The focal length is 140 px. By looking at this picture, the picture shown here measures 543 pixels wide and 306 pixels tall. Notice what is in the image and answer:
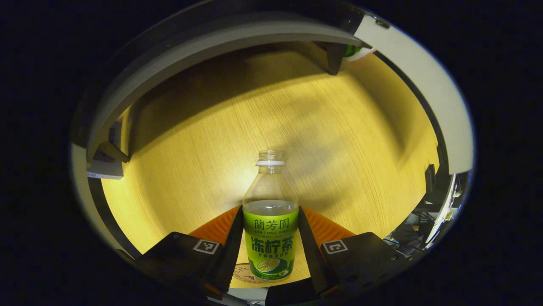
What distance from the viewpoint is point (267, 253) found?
3.97 inches

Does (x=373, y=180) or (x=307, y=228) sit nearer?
(x=307, y=228)

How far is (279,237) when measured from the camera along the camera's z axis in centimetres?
10.6

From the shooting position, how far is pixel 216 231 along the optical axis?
0.082 m

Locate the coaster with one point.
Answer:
(248, 274)

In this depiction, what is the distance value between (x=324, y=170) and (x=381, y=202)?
0.507 ft

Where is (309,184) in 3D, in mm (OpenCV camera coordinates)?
(54, 47, 184)

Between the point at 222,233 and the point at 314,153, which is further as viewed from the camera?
the point at 314,153

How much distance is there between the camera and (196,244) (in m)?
0.054

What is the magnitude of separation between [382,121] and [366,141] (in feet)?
0.260

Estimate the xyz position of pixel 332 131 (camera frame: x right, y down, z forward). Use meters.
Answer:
(0.098, -0.043, 0.196)

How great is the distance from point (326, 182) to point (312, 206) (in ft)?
0.149

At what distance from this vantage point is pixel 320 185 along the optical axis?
0.184m

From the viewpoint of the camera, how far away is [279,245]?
105mm

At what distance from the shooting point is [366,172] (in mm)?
187

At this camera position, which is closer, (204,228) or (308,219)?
(204,228)

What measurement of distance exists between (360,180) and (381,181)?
57 millimetres

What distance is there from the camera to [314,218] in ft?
0.352
